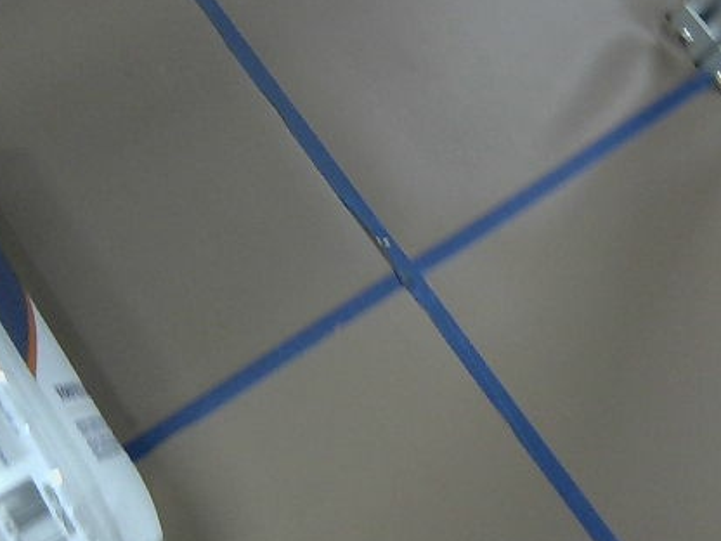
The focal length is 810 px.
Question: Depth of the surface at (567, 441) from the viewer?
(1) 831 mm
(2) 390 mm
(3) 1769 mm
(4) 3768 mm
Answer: 2

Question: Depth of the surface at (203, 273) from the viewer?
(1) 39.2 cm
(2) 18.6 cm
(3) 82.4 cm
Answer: 1

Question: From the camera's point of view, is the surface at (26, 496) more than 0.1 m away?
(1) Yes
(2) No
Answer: 1

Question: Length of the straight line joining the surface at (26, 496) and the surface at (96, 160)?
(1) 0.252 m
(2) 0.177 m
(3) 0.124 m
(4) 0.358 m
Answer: 2

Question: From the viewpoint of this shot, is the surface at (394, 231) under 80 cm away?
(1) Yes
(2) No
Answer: 1

